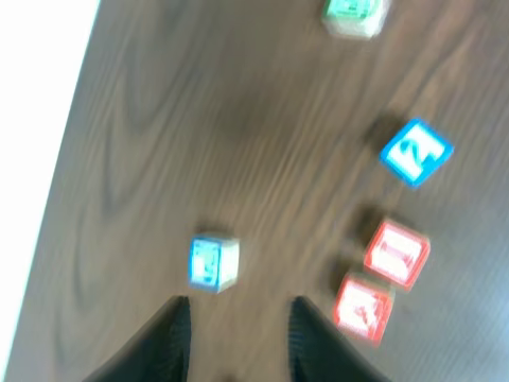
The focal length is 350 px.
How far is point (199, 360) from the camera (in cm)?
31.2
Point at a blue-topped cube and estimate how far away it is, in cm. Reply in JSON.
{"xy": [417, 152], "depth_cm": 20.5}
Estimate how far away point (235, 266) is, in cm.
29.2
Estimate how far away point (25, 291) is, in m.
0.435
